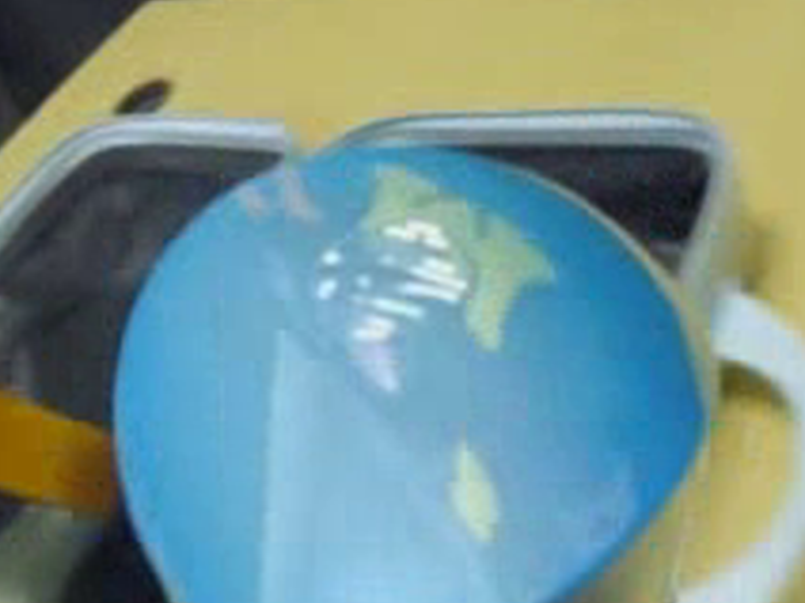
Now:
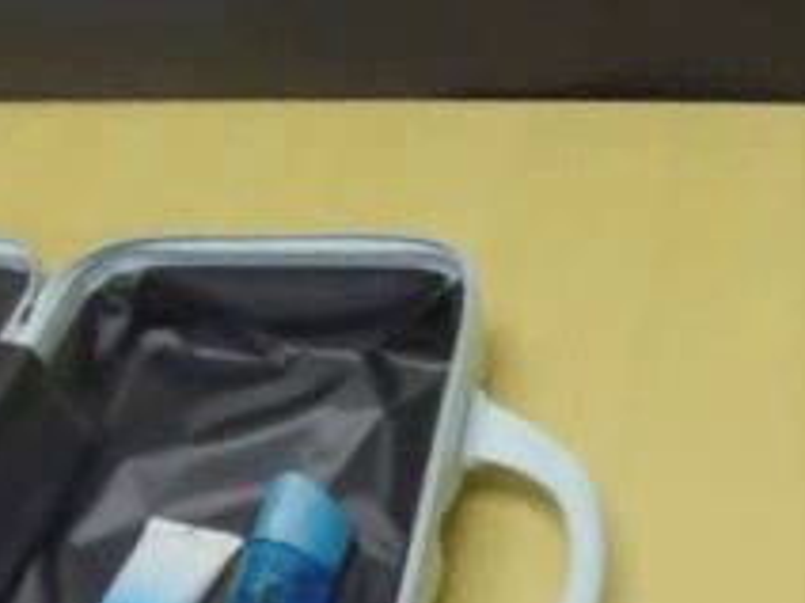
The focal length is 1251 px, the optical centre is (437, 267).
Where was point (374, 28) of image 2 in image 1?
out of view
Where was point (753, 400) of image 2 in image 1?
out of view
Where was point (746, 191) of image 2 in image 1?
out of view
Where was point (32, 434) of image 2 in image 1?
hidden
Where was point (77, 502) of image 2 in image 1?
hidden
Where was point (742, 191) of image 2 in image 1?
out of view
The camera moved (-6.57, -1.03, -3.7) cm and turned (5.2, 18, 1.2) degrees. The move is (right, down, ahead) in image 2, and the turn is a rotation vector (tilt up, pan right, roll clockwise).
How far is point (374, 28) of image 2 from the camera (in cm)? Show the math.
Match in image 1: out of view, so can't triangulate
Depth ~ 81.7 cm
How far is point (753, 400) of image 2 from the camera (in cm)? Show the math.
Match in image 1: out of view, so can't triangulate
Depth ~ 59.0 cm
